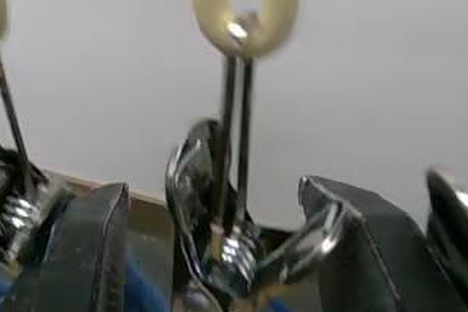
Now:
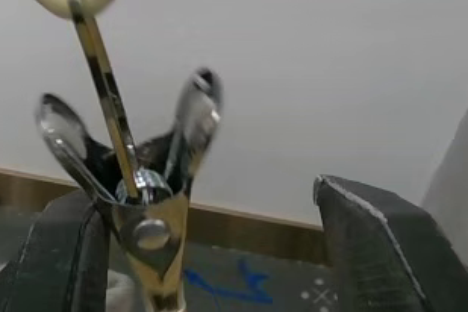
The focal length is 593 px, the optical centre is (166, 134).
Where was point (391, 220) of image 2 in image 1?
on the gripper
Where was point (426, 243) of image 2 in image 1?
on the gripper
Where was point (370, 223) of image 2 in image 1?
on the gripper
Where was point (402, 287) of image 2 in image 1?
on the gripper
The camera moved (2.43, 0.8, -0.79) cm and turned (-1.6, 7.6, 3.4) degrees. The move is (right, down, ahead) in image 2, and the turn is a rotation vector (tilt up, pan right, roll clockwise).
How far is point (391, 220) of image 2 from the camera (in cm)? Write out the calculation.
In image 1: it moves with the camera, so can't triangulate
Depth by eye ≈ 8.0 cm
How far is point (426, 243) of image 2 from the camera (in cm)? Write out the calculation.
In image 1: it moves with the camera, so can't triangulate
Depth by eye ≈ 7.5 cm
